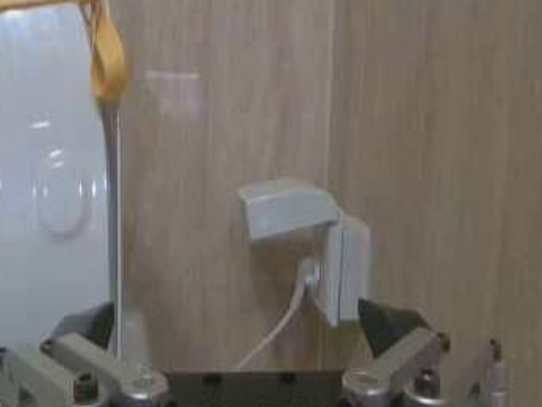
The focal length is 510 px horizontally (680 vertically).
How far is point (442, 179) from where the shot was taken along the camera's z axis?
18.91 inches

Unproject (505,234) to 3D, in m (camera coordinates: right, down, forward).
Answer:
(0.176, 0.017, 0.408)

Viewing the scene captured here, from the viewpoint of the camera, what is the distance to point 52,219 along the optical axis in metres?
0.338

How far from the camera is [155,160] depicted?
2.021 ft

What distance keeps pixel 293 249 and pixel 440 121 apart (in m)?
0.243

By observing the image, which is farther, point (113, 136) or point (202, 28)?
point (202, 28)

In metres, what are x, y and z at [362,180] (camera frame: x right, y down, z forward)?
(0.105, -0.021, 0.610)

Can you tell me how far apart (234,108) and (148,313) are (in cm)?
22.0

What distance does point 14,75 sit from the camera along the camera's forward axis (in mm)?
356

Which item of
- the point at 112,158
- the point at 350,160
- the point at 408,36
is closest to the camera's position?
the point at 112,158

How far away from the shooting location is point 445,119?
1.572ft

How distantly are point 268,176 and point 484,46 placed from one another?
0.297m

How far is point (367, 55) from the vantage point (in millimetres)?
605

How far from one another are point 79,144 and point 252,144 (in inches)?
12.59

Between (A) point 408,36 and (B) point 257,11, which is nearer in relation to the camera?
(A) point 408,36

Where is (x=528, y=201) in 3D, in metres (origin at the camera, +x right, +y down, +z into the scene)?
(0.183, -0.002, 0.385)

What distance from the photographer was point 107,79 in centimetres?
34.8

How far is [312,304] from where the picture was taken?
0.651 meters

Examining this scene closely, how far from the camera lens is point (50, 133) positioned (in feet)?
1.154

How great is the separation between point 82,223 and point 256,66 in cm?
35.9

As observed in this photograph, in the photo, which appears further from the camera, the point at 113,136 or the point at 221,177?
the point at 221,177

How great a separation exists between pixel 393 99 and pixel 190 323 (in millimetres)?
309

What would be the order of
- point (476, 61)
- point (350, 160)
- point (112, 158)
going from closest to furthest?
1. point (112, 158)
2. point (476, 61)
3. point (350, 160)
